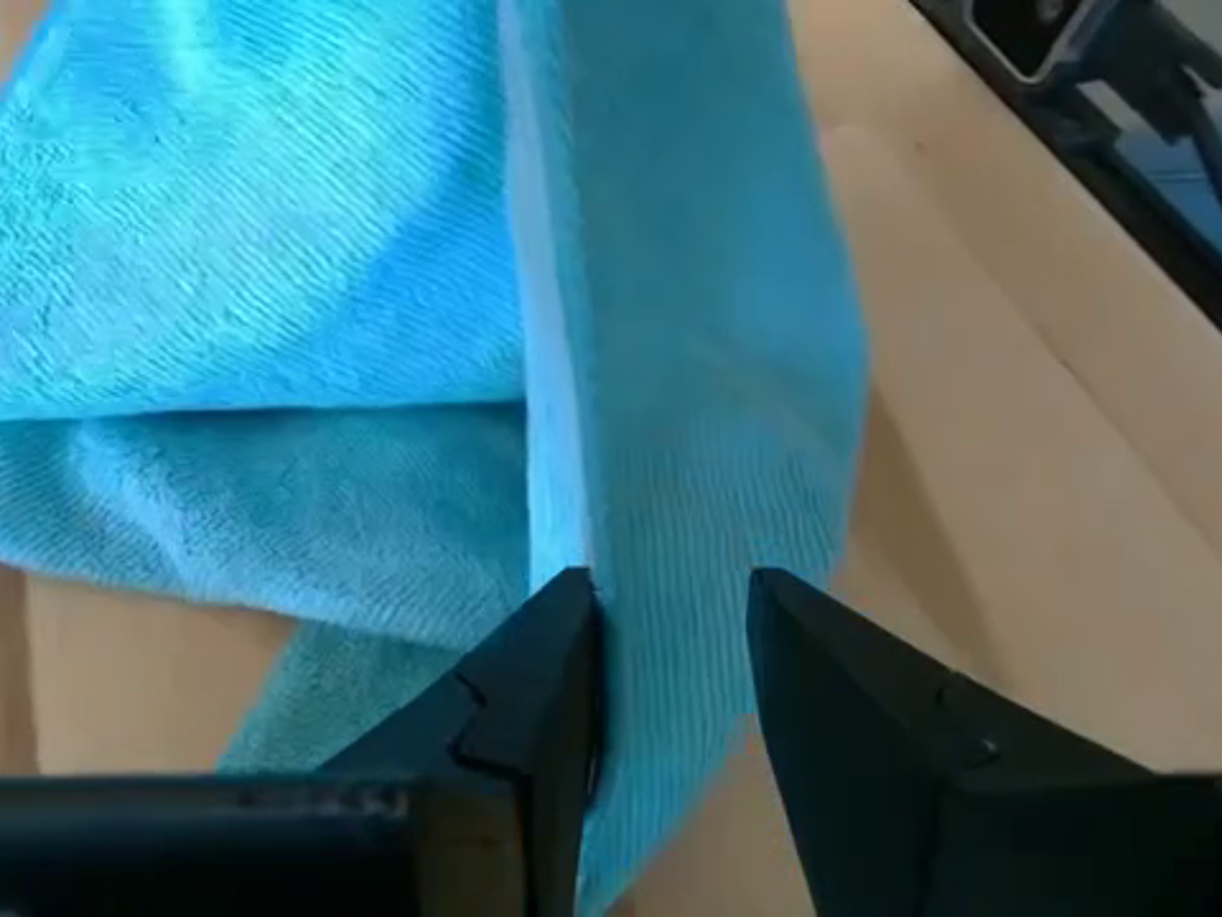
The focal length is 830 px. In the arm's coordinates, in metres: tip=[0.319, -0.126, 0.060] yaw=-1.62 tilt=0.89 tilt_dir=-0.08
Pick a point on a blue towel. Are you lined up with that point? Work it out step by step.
Blue towel: at (367, 332)
Going straight down, the gripper lands at: (682, 622)
Error right in the image: about -0.061 m
Error up in the image: about 0.075 m
Image right, in the arm's axes = (cos(yaw), sin(yaw)) = (cos(-1.62), sin(-1.62)) = (-0.049, -0.999)
Image up, in the arm's axes = (-sin(yaw), cos(yaw)) = (0.999, -0.049)
Move = error right * image right + error up * image up = -0.061 * (-0.049, -0.999) + 0.075 * (0.999, -0.049) = (0.078, 0.057) m
New position = tip + move = (0.319, -0.126) + (0.078, 0.057) = (0.397, -0.069) m
Length of the move = sqrt(0.078^2 + 0.057^2) = 0.097 m
Lined up (within 0.02 m)? 0.097 >= 0.02, so no
